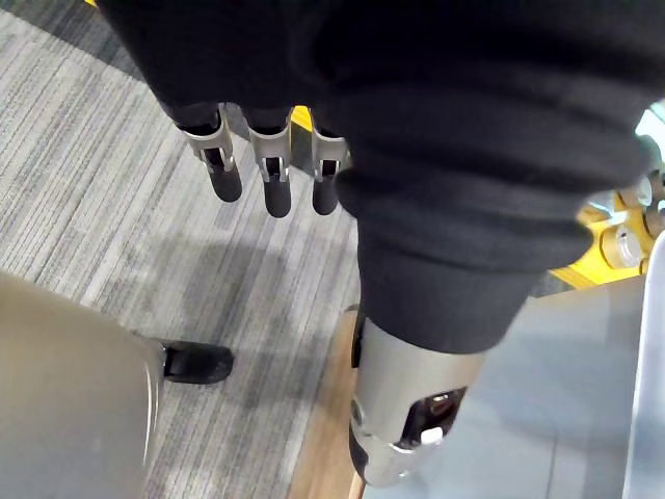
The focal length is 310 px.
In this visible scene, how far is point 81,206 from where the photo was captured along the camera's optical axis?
1.693ft

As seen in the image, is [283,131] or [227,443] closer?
[283,131]

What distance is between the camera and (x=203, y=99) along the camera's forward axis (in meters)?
0.083

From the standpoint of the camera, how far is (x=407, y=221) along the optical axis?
2.42 inches

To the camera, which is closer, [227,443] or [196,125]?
[196,125]

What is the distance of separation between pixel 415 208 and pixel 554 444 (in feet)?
1.011

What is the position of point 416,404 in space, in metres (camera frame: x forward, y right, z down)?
(0.086, 0.021, 0.039)

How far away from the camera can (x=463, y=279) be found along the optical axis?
0.064 m

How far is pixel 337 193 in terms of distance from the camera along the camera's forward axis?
0.074m

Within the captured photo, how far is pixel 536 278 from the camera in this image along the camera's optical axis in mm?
66

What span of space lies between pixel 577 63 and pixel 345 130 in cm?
3.7

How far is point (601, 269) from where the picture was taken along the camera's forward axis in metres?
0.656

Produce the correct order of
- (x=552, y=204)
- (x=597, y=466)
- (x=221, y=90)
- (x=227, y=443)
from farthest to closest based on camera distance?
(x=227, y=443)
(x=597, y=466)
(x=221, y=90)
(x=552, y=204)

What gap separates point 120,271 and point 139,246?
50mm

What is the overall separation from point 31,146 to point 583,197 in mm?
723

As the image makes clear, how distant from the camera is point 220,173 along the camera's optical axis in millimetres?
169

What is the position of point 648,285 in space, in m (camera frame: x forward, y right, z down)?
(0.239, 0.237, 0.019)

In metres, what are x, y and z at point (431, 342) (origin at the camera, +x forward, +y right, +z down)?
(0.073, 0.022, 0.019)

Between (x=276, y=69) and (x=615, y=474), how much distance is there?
313mm

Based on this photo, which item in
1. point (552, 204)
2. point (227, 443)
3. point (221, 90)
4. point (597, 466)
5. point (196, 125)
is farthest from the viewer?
point (227, 443)

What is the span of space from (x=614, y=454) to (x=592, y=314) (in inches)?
4.38

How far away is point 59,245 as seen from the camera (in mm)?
498

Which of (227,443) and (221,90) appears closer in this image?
(221,90)
